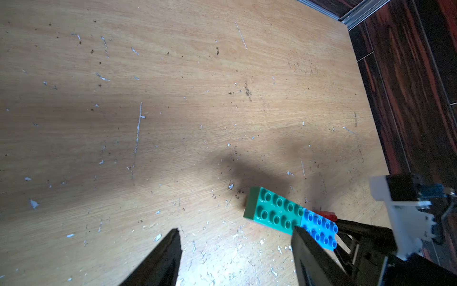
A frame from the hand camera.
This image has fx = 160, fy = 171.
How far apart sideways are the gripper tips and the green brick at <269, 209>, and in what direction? Maybe 0.036 m to the right.
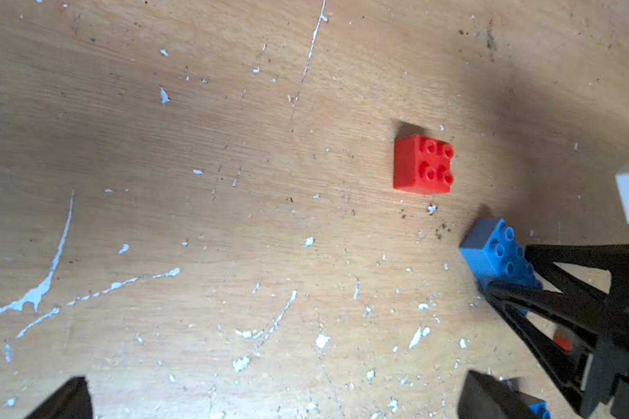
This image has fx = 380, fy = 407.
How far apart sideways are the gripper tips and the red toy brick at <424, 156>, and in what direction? Maybe 0.099 m to the right.
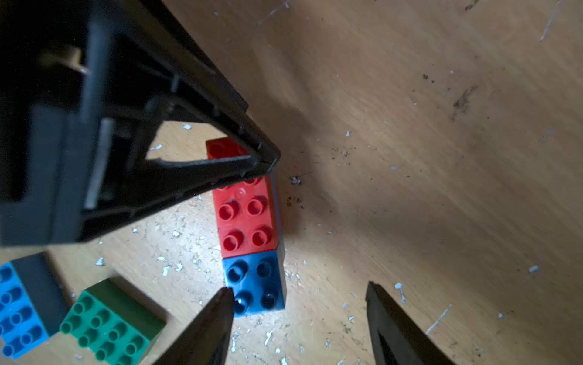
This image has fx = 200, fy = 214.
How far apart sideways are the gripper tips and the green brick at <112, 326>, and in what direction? Maybe 0.139 m to the left.
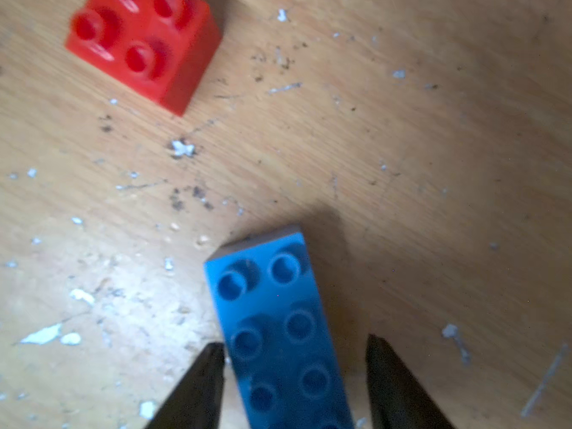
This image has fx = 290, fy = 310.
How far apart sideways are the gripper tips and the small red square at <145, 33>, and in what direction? Maybe 0.043 m to the left.
